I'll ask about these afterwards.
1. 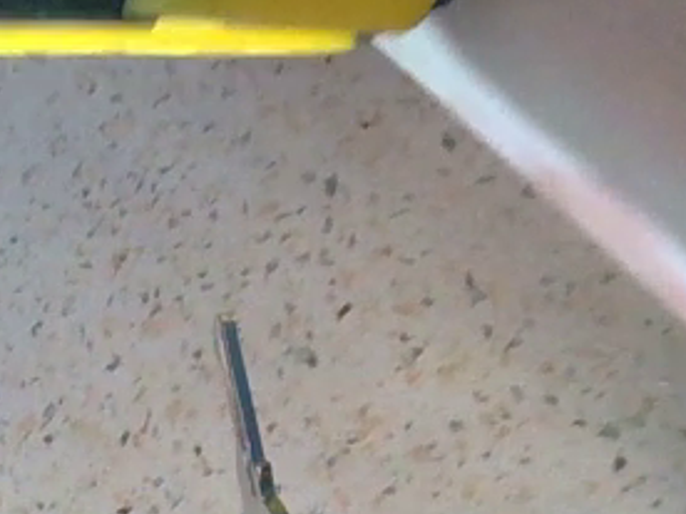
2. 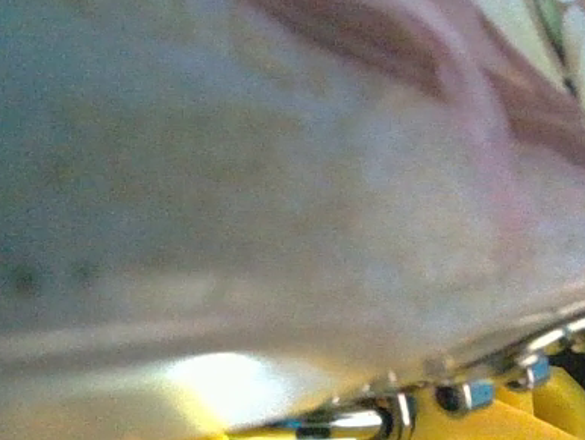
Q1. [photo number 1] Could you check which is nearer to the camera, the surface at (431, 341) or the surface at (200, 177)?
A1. the surface at (431, 341)

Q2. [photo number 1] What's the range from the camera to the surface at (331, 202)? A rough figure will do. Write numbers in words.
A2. twenty-one centimetres

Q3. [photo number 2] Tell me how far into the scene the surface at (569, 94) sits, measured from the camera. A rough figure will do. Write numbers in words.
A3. eight centimetres

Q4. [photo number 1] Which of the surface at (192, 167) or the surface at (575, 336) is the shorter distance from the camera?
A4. the surface at (575, 336)

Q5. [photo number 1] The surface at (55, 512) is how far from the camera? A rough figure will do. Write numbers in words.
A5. twenty centimetres

